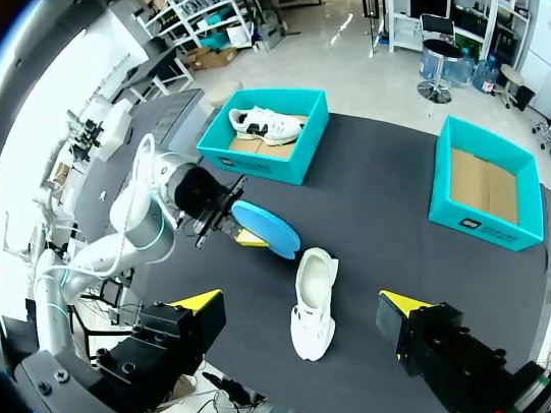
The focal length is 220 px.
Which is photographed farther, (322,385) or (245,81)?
(245,81)

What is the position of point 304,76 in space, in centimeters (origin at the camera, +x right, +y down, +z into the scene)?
(27.7, -147.7, 209.5)

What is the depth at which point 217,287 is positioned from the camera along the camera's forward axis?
63.3cm

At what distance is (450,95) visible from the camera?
55.45 inches

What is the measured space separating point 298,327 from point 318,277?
134 mm

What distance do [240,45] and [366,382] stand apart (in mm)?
3972

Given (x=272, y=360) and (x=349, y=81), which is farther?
(x=349, y=81)

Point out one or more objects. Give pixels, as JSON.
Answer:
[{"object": "shoe", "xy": [314, 303]}]

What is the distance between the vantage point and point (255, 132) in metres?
0.75

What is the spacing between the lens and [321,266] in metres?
0.49

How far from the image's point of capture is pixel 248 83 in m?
2.38

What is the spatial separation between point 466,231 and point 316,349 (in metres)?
0.52

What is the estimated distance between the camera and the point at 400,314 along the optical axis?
0.07 metres

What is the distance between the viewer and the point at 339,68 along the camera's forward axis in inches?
78.22

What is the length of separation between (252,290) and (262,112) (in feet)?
1.93

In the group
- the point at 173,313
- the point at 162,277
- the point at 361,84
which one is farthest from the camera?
the point at 361,84

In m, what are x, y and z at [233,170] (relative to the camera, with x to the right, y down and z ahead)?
(-0.156, -0.133, 0.775)

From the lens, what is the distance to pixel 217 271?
65.4 cm
